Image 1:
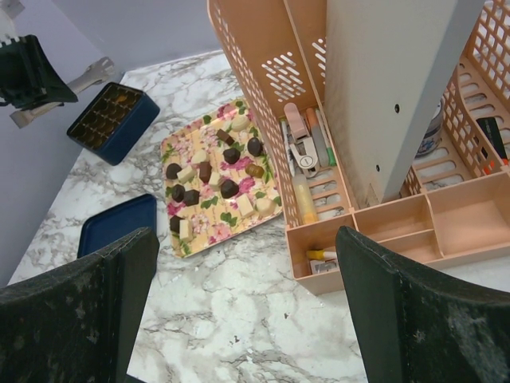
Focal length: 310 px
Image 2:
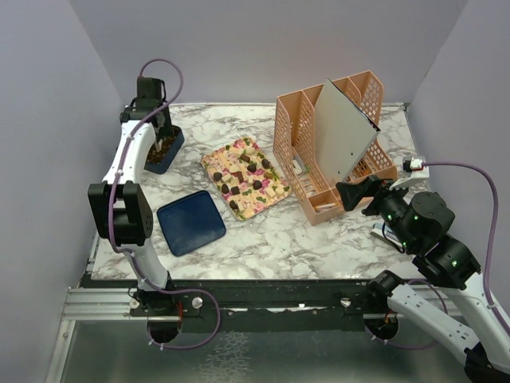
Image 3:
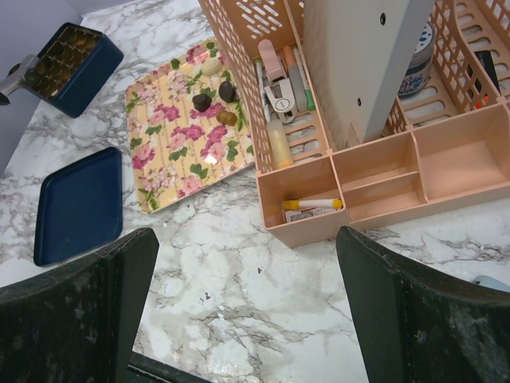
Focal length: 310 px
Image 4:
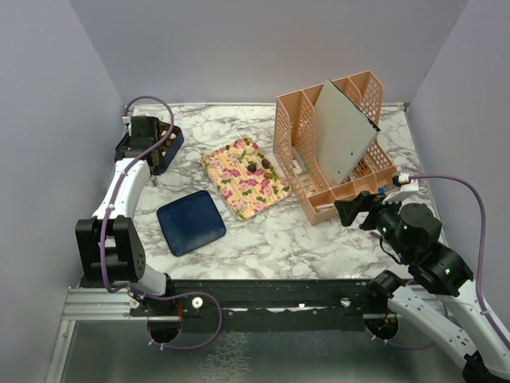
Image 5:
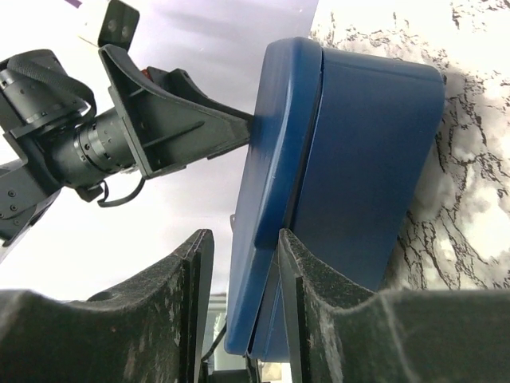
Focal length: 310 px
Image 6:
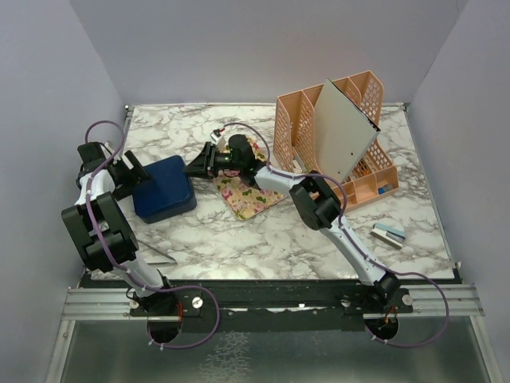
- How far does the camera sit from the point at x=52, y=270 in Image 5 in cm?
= 67.6
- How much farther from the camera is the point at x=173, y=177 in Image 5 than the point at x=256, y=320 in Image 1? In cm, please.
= 9.3
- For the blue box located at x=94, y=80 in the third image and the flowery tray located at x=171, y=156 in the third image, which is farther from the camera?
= blue box
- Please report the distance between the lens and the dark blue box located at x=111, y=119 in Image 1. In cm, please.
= 75.0
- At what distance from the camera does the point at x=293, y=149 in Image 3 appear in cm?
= 44.4
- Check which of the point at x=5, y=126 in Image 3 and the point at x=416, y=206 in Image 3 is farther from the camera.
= point at x=5, y=126 in Image 3
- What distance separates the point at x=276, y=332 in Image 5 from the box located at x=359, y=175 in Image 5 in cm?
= 9.7
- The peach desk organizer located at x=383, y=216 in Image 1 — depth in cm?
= 37.2
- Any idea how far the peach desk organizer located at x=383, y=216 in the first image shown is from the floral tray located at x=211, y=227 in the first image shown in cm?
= 28.3
